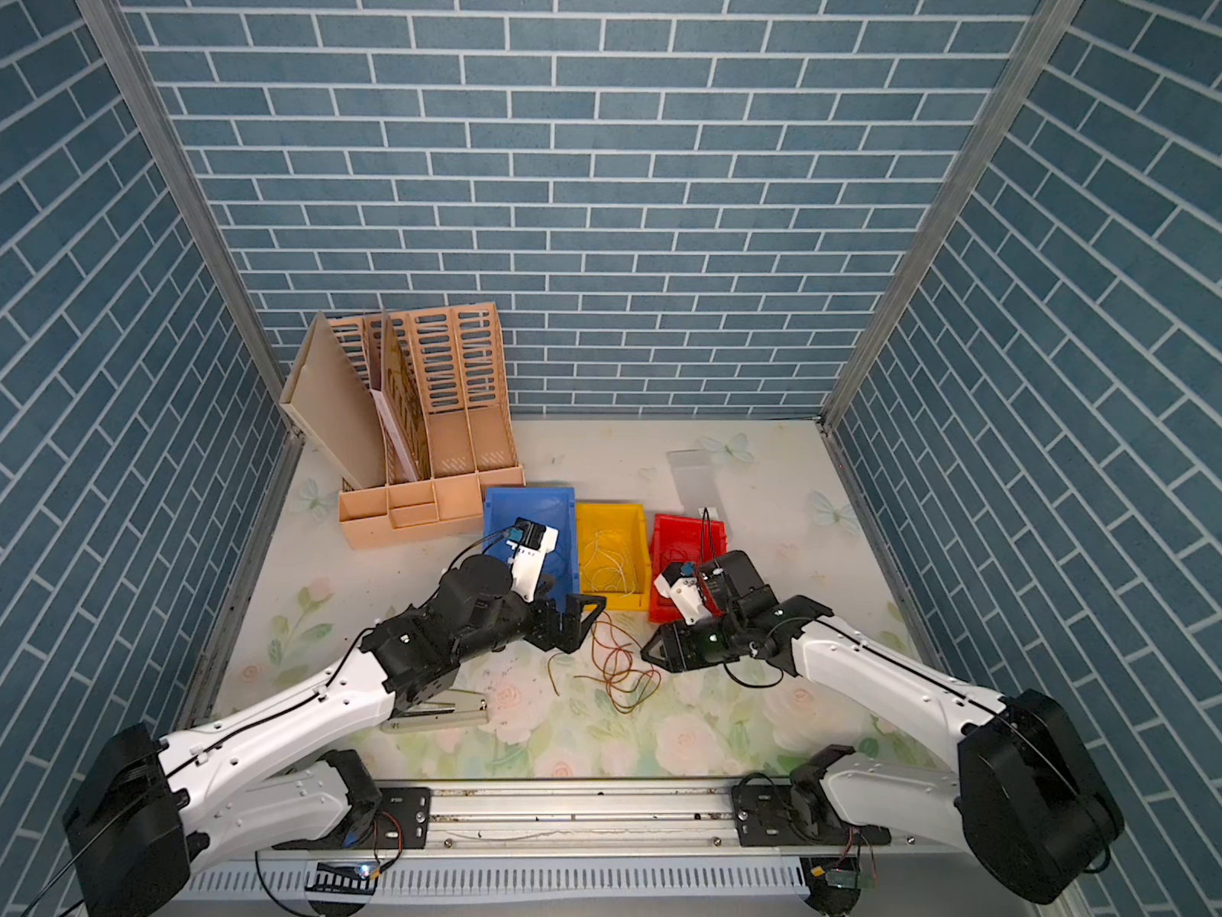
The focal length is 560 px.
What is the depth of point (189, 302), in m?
0.91
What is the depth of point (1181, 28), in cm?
59.3
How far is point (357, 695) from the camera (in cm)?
50.9
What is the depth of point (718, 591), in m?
0.71
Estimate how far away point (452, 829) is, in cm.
74.7
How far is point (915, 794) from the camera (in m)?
0.53
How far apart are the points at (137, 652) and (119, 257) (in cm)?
53.8
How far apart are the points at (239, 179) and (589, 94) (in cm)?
55.2
